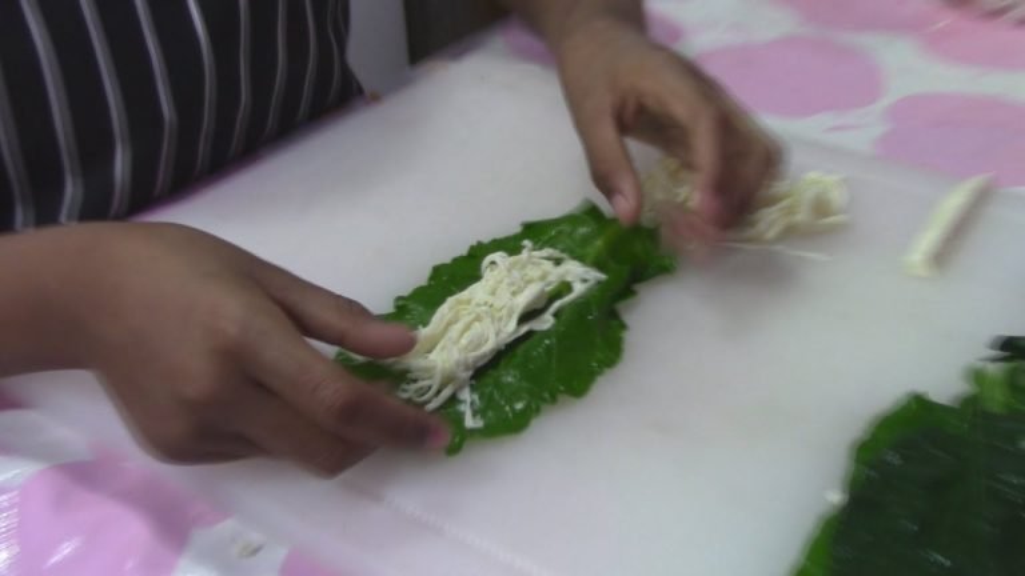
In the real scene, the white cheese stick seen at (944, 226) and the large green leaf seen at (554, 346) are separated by 7.6 in, point to point.
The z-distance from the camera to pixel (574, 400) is 25.7 in.
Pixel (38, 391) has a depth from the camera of 26.1 in.
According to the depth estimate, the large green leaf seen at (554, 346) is 26.0 in from the camera.
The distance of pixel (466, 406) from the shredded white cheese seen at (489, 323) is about 1.5 in.
